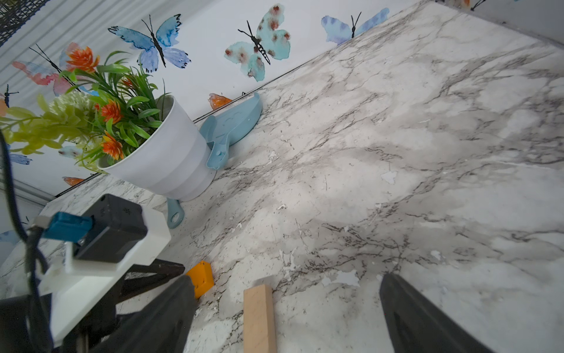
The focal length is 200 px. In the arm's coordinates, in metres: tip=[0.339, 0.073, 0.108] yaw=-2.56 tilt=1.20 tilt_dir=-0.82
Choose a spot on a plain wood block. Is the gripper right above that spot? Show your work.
Plain wood block: at (259, 318)
Where the gripper would land: (331, 316)
Gap right in the image: about -0.062 m
Gap up in the image: about 0.000 m
Image right, in the arm's axes = (cos(yaw), sin(yaw)) = (cos(-2.56), sin(-2.56)) = (-0.836, -0.549)
Image up, in the arm's axes = (-sin(yaw), cos(yaw)) = (0.549, -0.836)
Move = gap right * image right + gap up * image up = -0.062 * (-0.836, -0.549) + 0.000 * (0.549, -0.836) = (0.052, 0.034) m
Target = tip + move = (0.339, 0.073) + (0.052, 0.034) = (0.391, 0.107) m
Distance to move = sqrt(0.052^2 + 0.034^2) = 0.062 m
Lined up (within 0.02 m)? 0.062 >= 0.02, so no
